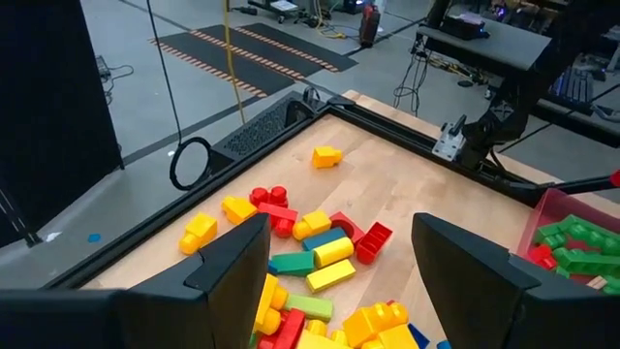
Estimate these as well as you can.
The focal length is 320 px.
Please report the distance between the lens and the green block at pixel 292,263.
452 millimeters

Side of the green block at pixel 292,263 with respect to the end effector: left or right?
left

Is the red block at pixel 341,222 beyond where the jaws end up after a 500 millimeters advance along their pointing direction? Answer yes or no.
no

